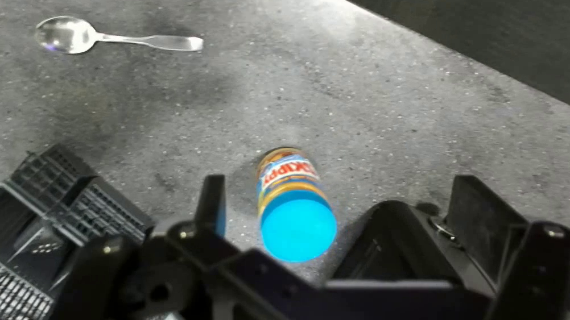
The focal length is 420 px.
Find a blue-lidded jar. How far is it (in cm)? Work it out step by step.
Pixel: (294, 206)
Edges: (259, 216), (323, 193)
Size in the image = sqrt((323 - 259)^2 + (216 - 193)^2) = 68 px
Real size: about 6.7 cm
Depth = focal length * real size / size in the image = 420 * 6.7 / 68 = 41.4 cm
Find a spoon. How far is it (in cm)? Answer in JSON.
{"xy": [121, 39], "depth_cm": 45.4}
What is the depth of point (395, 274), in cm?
45.0
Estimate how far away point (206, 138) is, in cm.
50.4
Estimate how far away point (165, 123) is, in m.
0.495
